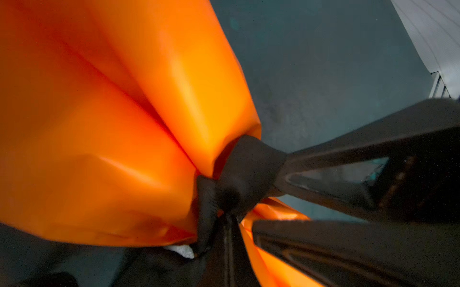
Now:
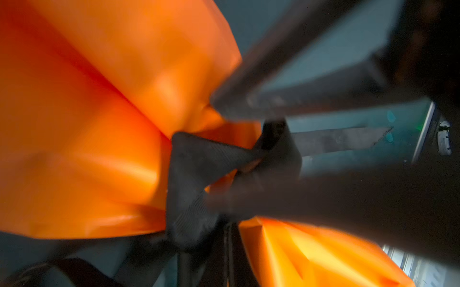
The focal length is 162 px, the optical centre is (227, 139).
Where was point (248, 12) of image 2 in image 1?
[256, 55]
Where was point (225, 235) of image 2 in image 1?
on the gripper
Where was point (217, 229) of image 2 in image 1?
moved
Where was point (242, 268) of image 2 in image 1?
on the gripper
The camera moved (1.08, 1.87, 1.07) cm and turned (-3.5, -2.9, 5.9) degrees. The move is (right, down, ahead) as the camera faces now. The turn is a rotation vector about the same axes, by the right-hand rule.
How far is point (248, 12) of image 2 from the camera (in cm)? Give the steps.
Match in image 1: (256, 55)
Lens distortion: small, but non-square pixels can throw off triangulation
Depth by eye ≈ 16.7 cm
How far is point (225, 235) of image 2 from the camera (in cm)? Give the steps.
Match in image 1: it moves with the camera, so can't triangulate
Depth by eye ≈ 7.9 cm
